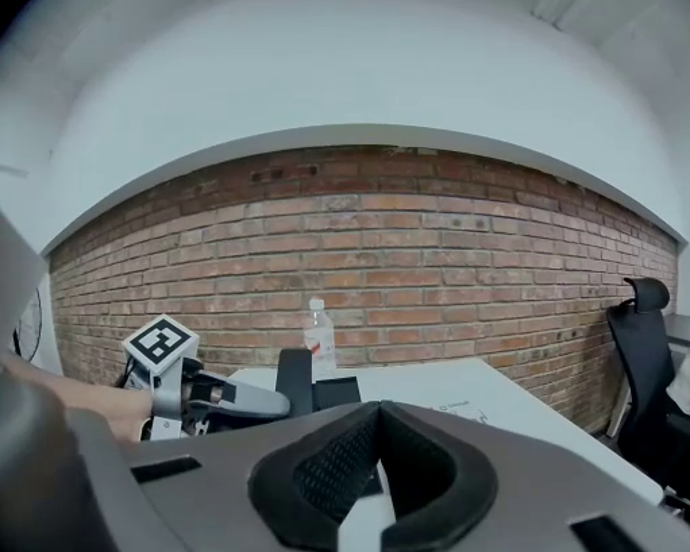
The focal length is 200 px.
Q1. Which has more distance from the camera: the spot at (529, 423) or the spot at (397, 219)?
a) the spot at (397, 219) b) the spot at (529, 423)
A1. a

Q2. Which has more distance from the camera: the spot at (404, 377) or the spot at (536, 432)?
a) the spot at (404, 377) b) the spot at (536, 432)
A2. a

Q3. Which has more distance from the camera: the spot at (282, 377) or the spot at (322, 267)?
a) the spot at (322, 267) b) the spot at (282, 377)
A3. a

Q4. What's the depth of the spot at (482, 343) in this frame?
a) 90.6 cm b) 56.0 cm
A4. b

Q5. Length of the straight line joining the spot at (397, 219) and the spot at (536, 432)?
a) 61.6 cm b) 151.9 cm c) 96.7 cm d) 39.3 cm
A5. a

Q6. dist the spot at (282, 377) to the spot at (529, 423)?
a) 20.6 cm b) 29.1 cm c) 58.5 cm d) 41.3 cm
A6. d

